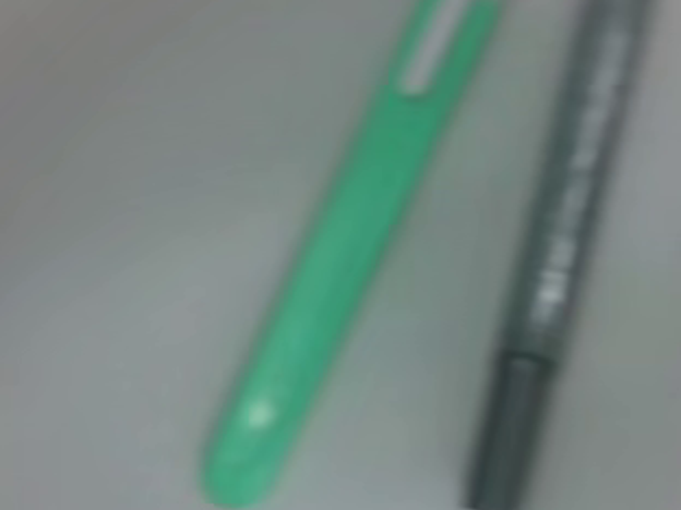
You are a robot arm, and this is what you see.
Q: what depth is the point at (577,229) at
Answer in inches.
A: It's 10.3 in away.
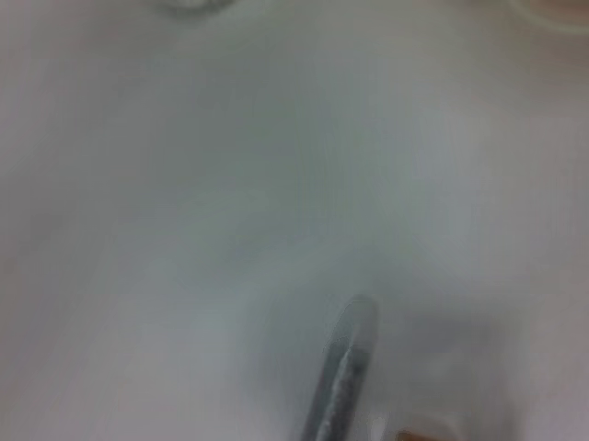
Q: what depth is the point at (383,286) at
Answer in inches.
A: It's 8.1 in away.
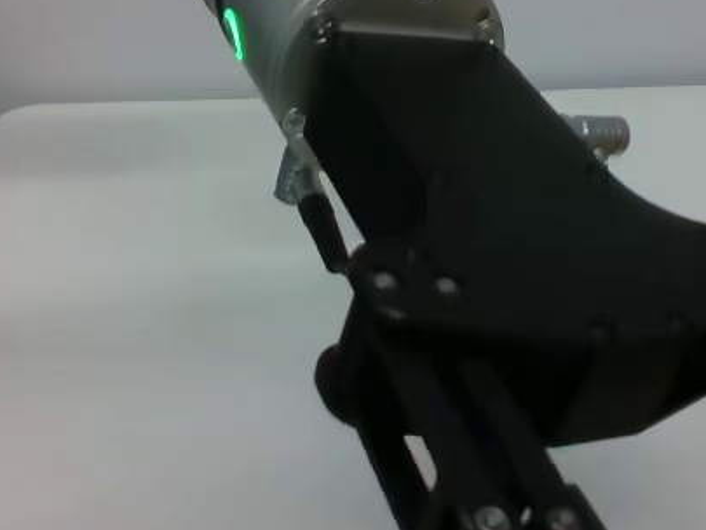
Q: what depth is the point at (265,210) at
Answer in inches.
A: It's 23.6 in away.
